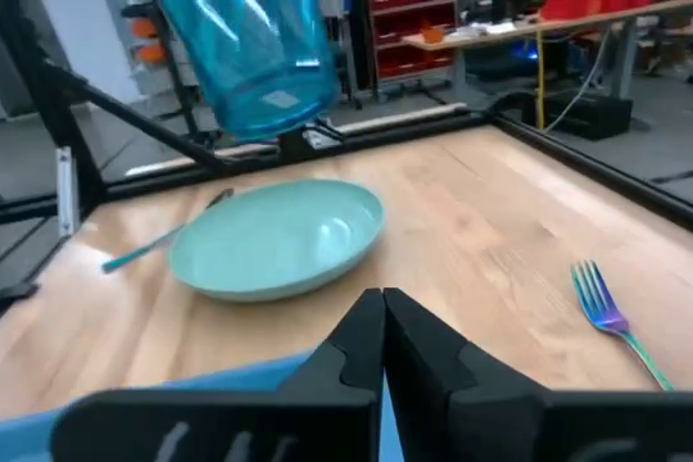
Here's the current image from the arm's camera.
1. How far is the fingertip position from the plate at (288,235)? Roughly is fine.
41 centimetres away.
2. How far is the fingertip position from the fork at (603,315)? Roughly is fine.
29 centimetres away.
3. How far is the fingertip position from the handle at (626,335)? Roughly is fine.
28 centimetres away.
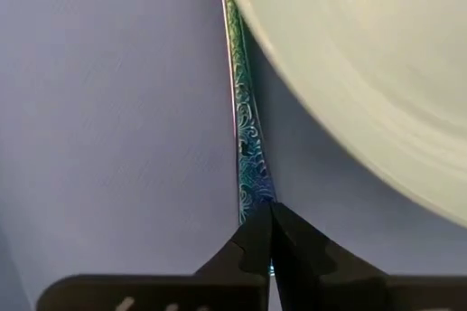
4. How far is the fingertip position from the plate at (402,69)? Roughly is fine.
7 centimetres away.
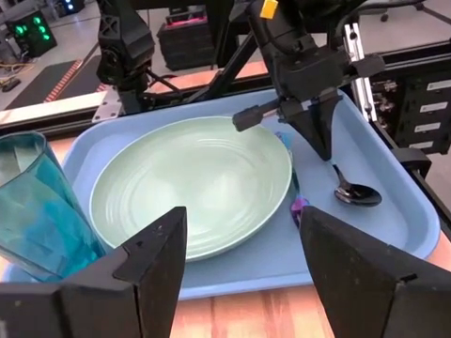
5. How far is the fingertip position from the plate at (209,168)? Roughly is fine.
31 centimetres away.
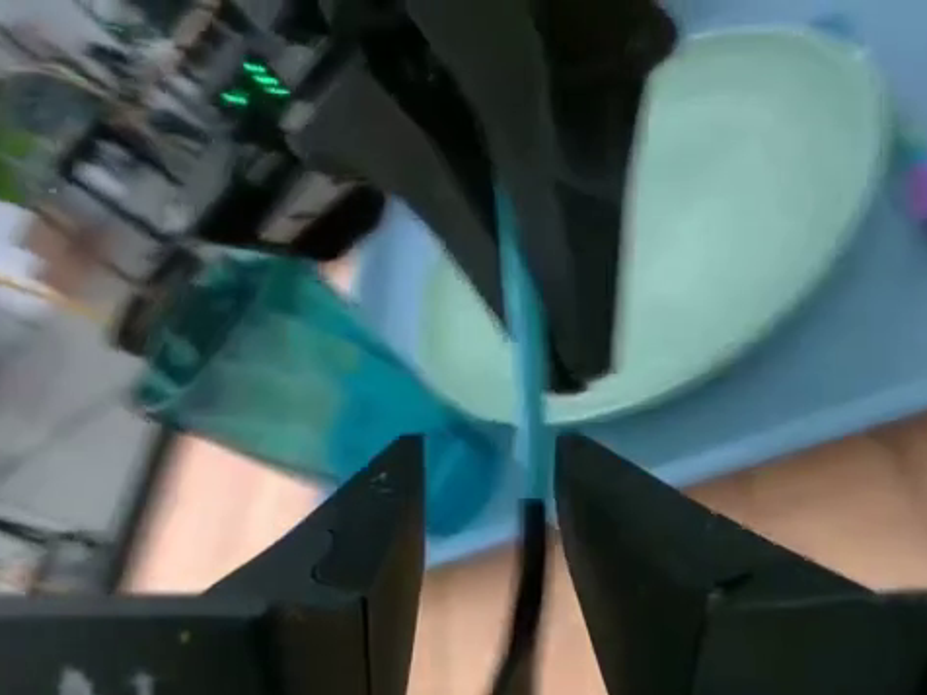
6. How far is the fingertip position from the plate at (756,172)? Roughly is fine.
26 centimetres away.
